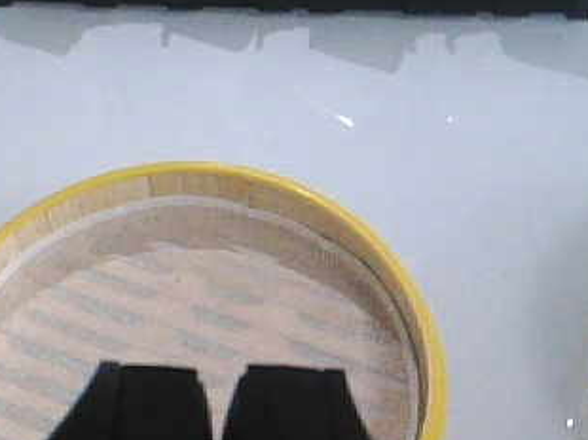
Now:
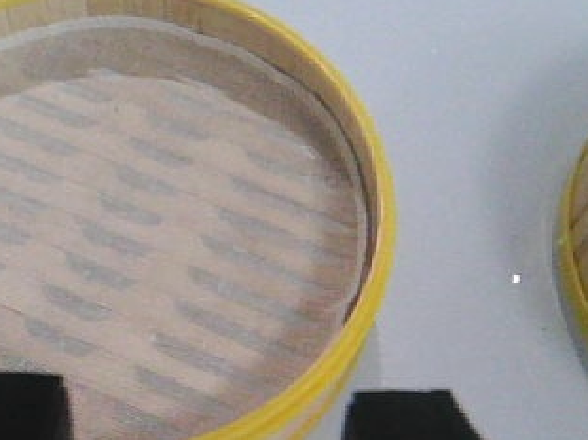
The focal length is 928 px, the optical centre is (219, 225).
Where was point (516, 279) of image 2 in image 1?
[569, 428]
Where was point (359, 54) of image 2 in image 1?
[400, 216]
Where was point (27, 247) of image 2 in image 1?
hidden
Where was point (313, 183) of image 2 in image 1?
[364, 341]
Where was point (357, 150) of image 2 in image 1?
[404, 311]
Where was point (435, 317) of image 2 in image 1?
out of view
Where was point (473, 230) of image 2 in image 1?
[522, 381]
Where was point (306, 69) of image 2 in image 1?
[351, 237]
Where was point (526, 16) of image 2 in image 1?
[555, 174]
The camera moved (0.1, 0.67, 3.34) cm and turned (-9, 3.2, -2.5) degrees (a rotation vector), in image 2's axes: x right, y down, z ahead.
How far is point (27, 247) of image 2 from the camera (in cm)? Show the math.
Same point in image 1: hidden, so can't triangulate
Depth ≈ 38.7 cm
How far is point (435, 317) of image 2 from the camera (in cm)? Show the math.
Same point in image 1: out of view, so can't triangulate
Depth ≈ 40.4 cm
